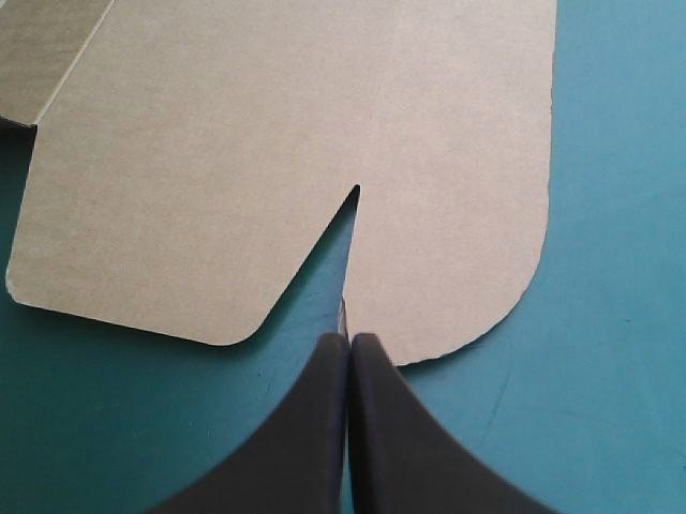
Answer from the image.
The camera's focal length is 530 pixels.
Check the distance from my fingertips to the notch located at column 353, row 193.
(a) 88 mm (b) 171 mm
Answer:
b
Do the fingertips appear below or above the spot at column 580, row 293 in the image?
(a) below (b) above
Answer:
a
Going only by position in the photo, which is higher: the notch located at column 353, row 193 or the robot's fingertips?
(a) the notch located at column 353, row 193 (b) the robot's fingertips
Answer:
a
